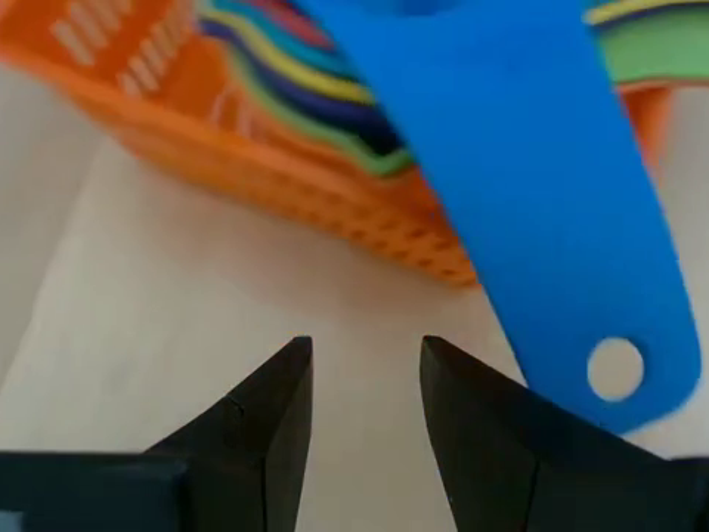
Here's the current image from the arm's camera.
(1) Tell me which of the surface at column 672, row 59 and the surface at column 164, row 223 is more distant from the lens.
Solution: I think the surface at column 164, row 223.
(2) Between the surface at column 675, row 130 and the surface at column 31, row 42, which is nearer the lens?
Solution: The surface at column 31, row 42 sits closer.
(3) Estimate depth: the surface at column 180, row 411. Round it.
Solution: It's 5 inches away.
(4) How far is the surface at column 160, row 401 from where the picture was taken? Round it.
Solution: That's 5 inches.
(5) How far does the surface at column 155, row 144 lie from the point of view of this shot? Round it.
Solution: 5 inches from the camera.
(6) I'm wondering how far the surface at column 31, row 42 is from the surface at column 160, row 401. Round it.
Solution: Looks like 4 inches.
